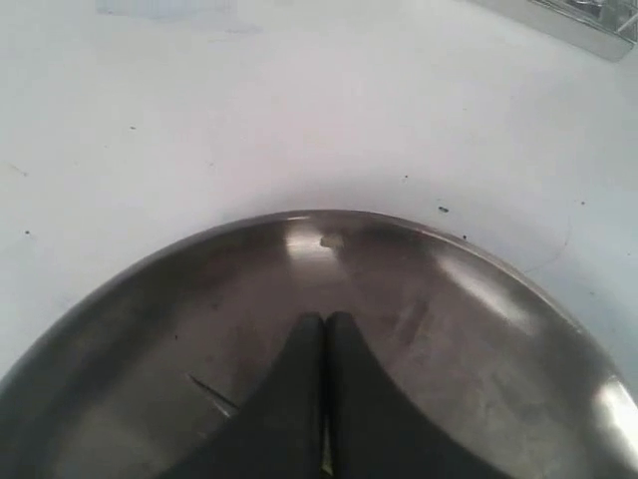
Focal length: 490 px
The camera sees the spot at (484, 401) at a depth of 0.195 m.
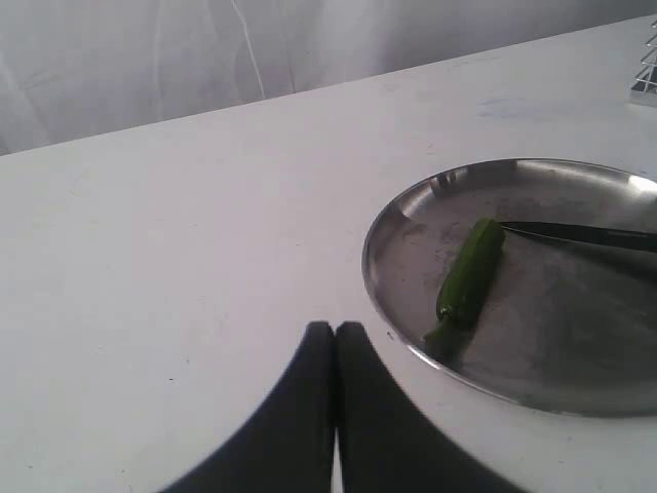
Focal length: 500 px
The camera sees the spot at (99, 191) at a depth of 0.528 m.
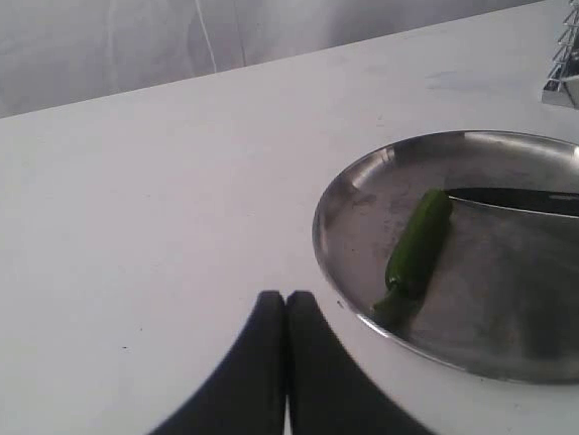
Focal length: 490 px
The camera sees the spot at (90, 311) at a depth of 0.333 m.
